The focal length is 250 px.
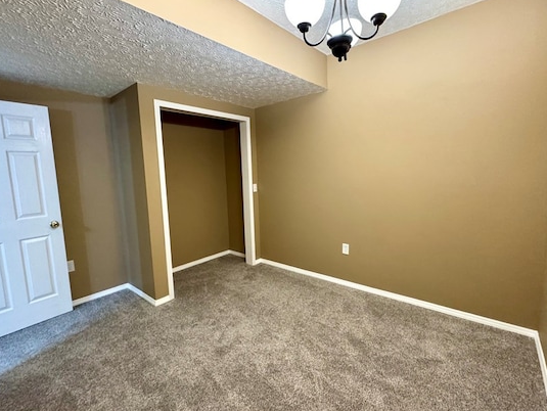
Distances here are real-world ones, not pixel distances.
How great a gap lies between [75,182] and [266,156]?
216 centimetres

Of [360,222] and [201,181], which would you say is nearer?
[360,222]

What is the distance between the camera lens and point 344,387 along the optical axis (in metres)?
1.56

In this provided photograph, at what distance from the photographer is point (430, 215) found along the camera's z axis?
7.50ft

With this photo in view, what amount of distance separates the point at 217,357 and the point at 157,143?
1956 millimetres

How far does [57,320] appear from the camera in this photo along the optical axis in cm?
233

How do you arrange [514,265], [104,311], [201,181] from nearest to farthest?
[514,265], [104,311], [201,181]

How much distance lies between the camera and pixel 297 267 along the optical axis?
3.35m

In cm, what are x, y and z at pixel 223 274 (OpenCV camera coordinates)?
(-66, 90, 334)

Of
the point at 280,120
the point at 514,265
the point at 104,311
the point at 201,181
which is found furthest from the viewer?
the point at 201,181

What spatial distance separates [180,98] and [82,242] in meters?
1.84

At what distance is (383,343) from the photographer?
1952 millimetres

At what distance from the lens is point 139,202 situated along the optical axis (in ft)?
8.47

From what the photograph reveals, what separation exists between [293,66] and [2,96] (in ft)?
8.38

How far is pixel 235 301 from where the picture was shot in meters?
2.62

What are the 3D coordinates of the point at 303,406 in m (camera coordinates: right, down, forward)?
(0.16, 1.11, 1.44)

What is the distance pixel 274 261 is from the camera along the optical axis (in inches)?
141

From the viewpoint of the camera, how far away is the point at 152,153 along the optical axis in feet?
8.06

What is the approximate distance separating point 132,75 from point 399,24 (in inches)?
91.3

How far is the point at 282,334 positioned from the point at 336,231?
50.9 inches

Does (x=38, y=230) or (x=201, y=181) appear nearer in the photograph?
(x=38, y=230)

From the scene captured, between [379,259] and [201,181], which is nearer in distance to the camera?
[379,259]

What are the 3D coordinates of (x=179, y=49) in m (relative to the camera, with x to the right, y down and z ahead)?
(-0.66, -1.08, 1.73)
